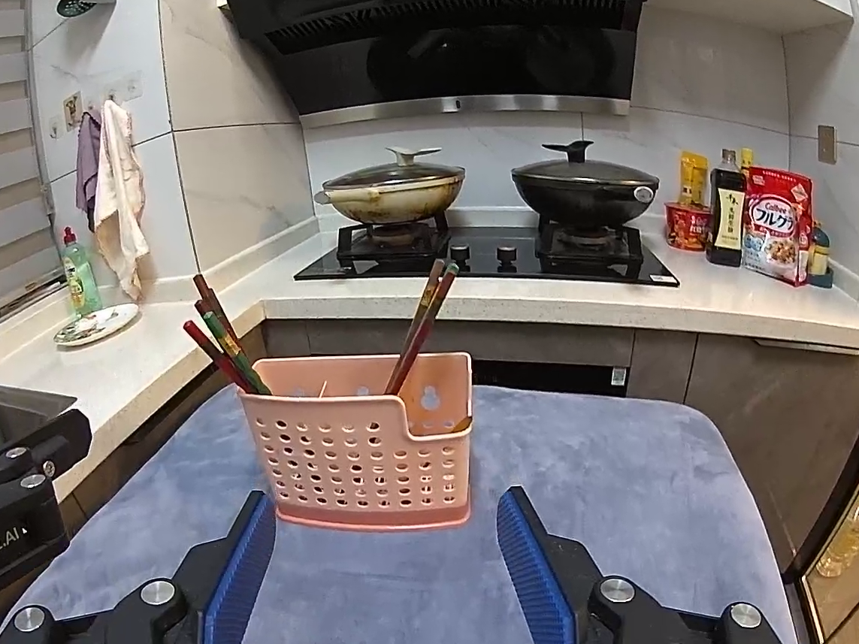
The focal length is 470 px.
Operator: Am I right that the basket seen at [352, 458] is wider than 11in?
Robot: no
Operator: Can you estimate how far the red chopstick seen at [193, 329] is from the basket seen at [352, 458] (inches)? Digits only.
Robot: 6
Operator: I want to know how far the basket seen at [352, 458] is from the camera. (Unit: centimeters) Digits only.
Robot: 37
